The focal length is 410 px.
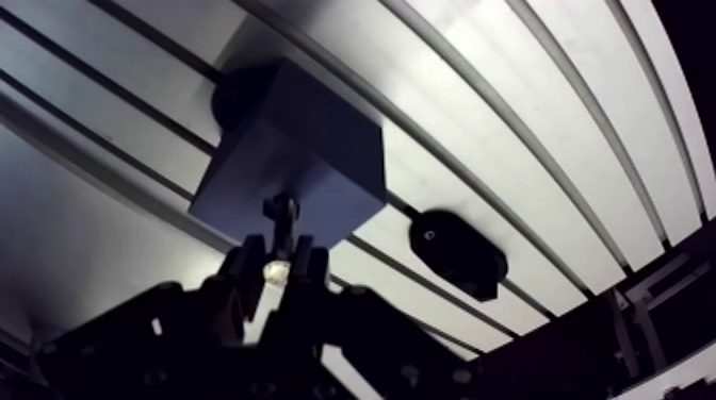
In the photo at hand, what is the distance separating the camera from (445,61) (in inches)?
8.52

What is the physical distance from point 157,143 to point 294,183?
131 millimetres

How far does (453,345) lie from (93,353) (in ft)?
1.33

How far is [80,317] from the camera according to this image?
0.41 m

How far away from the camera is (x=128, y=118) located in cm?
24.1

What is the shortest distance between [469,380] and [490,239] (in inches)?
9.39

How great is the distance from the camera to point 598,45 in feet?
0.65

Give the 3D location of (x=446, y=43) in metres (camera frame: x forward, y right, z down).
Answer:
(0.214, 0.053, -0.096)

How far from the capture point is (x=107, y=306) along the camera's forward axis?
0.39 m

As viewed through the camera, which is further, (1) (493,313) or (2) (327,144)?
(1) (493,313)

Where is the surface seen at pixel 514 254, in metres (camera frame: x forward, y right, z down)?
(0.326, 0.135, 0.037)

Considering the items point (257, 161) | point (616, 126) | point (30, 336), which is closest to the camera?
point (257, 161)

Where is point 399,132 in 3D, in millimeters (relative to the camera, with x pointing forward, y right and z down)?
(249, 28, -49)

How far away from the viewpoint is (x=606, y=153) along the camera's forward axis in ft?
0.82

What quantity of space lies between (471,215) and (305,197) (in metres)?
0.15

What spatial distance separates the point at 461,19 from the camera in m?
0.20

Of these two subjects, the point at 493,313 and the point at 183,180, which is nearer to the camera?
the point at 183,180

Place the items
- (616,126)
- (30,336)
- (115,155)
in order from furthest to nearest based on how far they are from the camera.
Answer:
(30,336), (115,155), (616,126)

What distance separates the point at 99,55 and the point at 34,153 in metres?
0.11

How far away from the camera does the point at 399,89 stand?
8.99 inches

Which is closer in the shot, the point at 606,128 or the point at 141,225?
the point at 606,128

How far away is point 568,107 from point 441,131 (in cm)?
8.6

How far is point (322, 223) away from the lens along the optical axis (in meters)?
0.21
